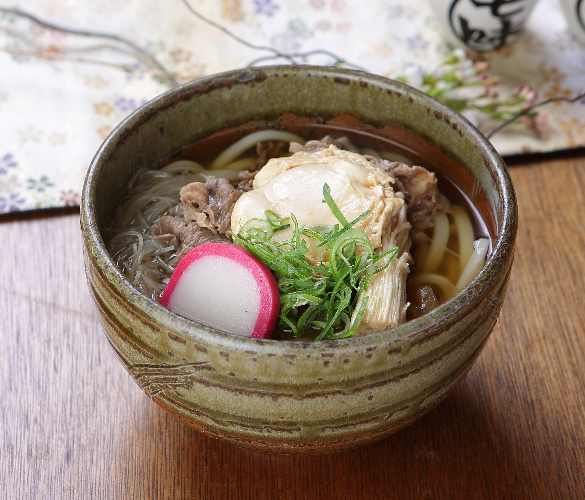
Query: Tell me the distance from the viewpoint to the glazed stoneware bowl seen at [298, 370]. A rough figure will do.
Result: The glazed stoneware bowl seen at [298, 370] sits about 29cm away.
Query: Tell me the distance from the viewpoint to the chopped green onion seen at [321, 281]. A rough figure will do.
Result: The chopped green onion seen at [321, 281] sits about 34cm away.
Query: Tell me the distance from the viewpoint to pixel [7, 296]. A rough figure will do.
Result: Pixel [7, 296] sits about 42cm away.
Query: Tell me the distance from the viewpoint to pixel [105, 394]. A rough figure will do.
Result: Pixel [105, 394] sits about 38cm away.
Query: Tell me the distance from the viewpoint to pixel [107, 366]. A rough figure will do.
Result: Pixel [107, 366] sits about 40cm away.
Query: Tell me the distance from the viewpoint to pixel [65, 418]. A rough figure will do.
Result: Pixel [65, 418] sits about 38cm away.
